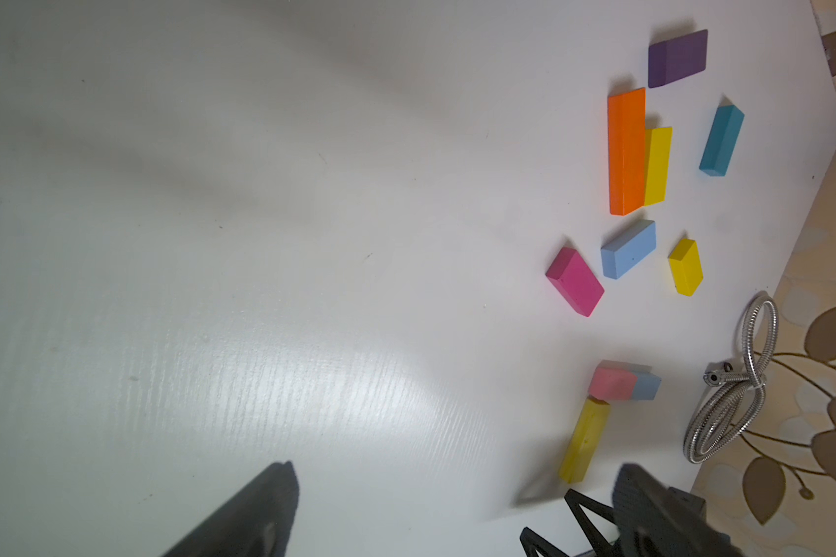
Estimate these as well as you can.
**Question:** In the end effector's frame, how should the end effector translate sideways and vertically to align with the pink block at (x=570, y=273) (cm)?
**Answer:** Aligning the claw with the pink block at (x=570, y=273) in gripper coordinates takes 9.4 cm right and 2.0 cm down.

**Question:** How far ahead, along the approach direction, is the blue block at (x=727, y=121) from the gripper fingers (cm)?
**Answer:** About 30.7 cm, forward only.

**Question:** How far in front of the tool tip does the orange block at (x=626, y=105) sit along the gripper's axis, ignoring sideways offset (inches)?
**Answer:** About 8.9 in along the axis.

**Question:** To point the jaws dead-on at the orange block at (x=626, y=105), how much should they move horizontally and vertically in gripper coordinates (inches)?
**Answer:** The in-plane displacement from the gripper axis to the orange block at (x=626, y=105) amounts to 5.2 in right and 3.7 in up.

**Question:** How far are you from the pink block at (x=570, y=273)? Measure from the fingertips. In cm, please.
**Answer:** About 20.9 cm.

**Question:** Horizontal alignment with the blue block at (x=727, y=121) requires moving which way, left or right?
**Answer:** I'm going with right.

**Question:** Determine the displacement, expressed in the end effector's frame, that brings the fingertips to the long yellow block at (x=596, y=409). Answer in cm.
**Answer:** Move the gripper 14.7 cm right, 17.0 cm down and 19.6 cm forward.

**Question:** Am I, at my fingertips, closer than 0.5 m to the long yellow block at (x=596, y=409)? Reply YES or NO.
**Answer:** YES

